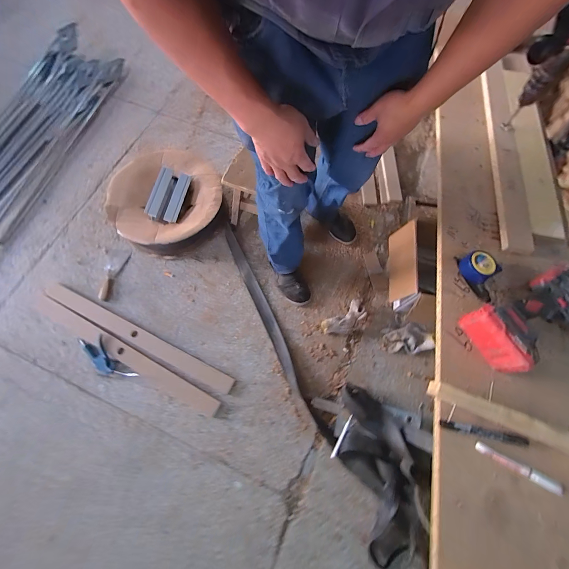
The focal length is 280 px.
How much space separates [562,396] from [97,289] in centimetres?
130.0

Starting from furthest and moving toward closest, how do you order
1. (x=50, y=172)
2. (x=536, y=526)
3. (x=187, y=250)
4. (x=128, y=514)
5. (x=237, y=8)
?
(x=50, y=172), (x=187, y=250), (x=128, y=514), (x=536, y=526), (x=237, y=8)

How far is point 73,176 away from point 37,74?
651 millimetres

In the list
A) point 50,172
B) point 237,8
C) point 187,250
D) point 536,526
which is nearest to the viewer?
point 237,8

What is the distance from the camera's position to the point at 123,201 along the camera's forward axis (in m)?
1.007

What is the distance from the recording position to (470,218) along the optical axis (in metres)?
0.613

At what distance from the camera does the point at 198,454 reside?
2.736ft

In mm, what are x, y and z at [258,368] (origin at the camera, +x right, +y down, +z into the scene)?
(-86, 280, 920)

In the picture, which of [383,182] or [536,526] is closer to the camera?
[536,526]

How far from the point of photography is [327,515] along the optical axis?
0.790 meters

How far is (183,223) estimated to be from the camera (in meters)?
0.972

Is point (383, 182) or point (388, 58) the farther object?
point (383, 182)

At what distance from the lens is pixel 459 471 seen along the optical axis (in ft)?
1.496

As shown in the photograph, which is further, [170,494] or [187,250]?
[187,250]

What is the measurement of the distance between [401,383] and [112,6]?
8.216ft

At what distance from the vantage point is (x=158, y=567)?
733 millimetres

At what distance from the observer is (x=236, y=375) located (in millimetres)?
913

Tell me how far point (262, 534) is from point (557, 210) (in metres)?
1.107

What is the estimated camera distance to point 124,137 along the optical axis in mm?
1240

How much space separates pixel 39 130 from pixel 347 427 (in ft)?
5.870

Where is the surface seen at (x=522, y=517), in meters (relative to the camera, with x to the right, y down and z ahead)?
(0.376, 0.368, 0.435)

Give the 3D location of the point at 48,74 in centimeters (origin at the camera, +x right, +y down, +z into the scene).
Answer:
(-114.1, -101.6, 132.9)

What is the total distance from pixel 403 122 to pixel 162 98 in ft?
4.331
